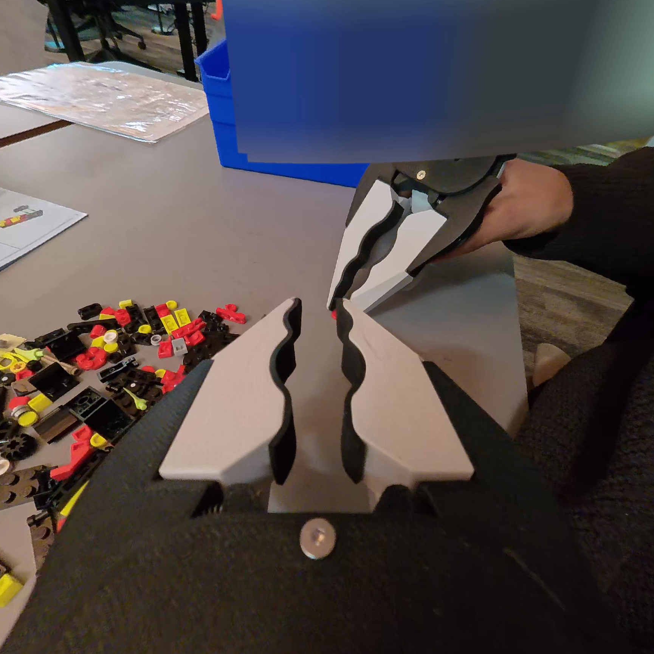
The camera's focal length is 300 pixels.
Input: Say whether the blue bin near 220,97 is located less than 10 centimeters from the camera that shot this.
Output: no
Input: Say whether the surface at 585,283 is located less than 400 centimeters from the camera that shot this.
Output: yes
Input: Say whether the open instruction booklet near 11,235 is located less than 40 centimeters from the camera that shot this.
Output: yes
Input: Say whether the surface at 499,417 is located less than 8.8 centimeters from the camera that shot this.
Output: no
